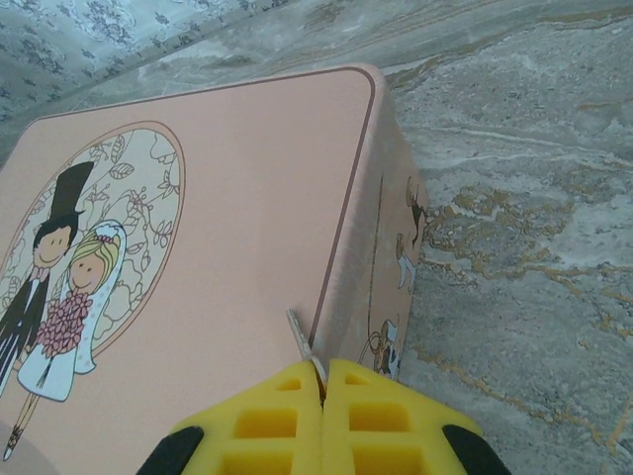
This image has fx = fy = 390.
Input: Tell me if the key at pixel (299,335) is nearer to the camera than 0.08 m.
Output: nope
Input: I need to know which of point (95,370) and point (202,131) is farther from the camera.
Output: The farther one is point (202,131).
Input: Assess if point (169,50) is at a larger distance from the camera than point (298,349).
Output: yep
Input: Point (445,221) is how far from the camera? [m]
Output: The depth is 0.189 m.
